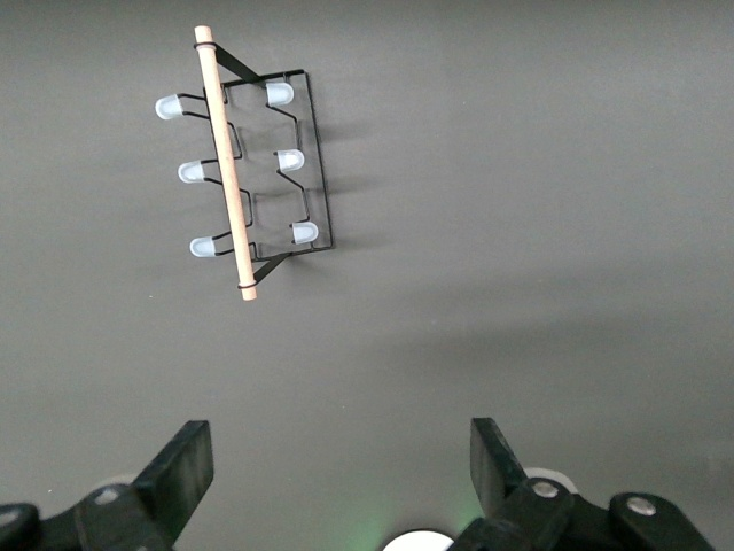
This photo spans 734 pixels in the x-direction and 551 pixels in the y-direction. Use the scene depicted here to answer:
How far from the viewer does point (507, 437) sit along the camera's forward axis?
0.669 m

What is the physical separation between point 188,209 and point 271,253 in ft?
0.410

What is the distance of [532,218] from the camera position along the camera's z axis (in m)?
0.597

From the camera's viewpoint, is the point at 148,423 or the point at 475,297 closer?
the point at 475,297

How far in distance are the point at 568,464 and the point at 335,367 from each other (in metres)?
0.388

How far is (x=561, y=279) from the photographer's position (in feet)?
2.019

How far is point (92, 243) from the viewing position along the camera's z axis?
0.612m

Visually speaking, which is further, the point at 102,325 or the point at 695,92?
the point at 102,325

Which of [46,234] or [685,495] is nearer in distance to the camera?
[46,234]

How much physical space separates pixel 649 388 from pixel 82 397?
0.847 m

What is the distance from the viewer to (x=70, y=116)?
1.886 feet

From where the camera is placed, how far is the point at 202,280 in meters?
0.622

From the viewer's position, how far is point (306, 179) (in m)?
0.590

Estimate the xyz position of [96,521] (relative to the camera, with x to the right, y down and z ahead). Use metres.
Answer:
(-0.060, 0.053, 0.096)

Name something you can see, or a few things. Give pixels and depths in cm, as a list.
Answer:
- black cup holder [301,161]: 50.7 cm

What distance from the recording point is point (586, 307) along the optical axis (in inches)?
24.56

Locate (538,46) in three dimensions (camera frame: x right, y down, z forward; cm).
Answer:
(20.9, -29.2, 55.0)

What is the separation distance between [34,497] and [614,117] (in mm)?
1024
